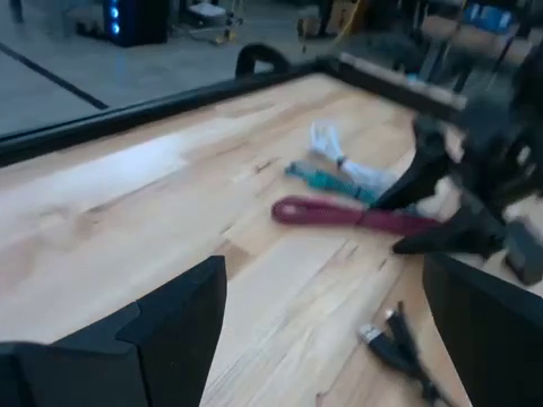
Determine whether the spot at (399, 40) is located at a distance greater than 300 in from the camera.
No.
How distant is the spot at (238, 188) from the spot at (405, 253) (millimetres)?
169 mm.
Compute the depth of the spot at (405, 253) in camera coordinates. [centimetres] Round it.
32 cm.
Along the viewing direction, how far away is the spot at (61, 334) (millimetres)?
218 mm.
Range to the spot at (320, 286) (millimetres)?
279 mm.
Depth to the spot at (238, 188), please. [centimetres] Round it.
36 cm.
